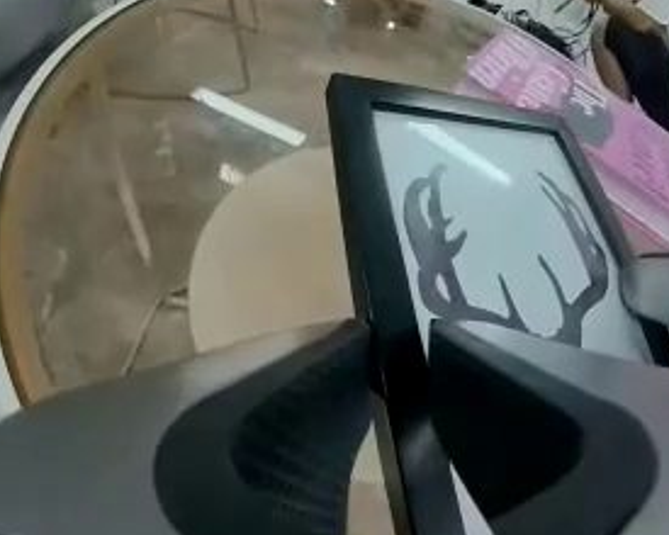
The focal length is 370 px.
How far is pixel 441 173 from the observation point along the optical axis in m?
0.126

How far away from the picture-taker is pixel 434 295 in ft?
0.387

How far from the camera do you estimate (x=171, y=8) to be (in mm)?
253

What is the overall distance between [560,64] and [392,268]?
34.2cm

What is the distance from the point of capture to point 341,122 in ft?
0.403

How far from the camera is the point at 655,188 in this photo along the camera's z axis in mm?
222

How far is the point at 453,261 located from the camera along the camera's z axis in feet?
0.397

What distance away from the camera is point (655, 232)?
226mm

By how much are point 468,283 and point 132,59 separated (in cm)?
28.2

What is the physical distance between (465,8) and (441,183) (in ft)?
1.333

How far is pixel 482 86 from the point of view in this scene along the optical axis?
0.763 feet

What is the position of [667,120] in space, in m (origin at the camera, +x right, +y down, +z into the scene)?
(1.166, -0.427, 0.906)

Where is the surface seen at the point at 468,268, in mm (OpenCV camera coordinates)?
(44, 2, 121)

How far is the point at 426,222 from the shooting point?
122mm

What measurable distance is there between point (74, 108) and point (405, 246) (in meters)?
0.224

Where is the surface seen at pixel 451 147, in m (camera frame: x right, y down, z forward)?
(0.044, -0.044, 0.129)

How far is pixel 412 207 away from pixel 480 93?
174 mm
